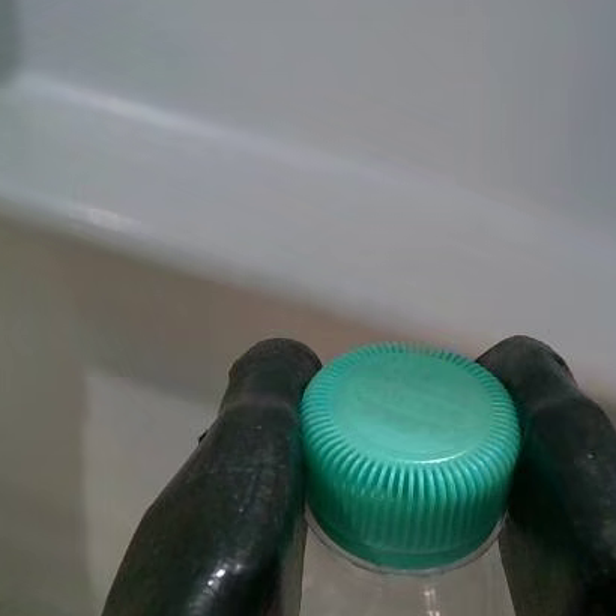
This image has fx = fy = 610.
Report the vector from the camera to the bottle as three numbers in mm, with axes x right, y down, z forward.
(6, 28, 77)
